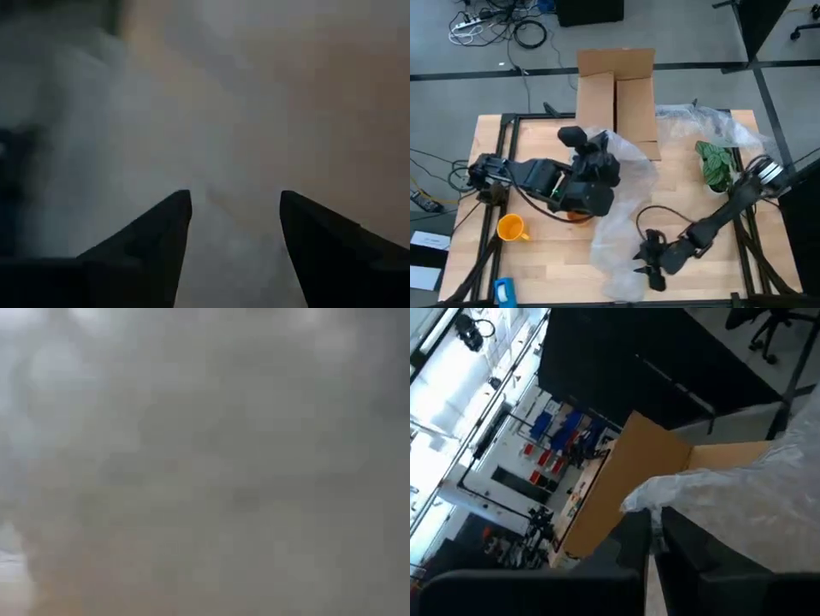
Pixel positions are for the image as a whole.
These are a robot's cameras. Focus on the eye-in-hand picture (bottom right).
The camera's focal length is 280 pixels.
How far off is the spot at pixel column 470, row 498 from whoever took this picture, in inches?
173.7in, roughly.
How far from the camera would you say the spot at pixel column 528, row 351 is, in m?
The spot at pixel column 528, row 351 sits about 4.884m away.
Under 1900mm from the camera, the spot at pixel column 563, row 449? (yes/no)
no
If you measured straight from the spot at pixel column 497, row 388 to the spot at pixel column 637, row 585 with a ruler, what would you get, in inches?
That's roughly 209.4in.
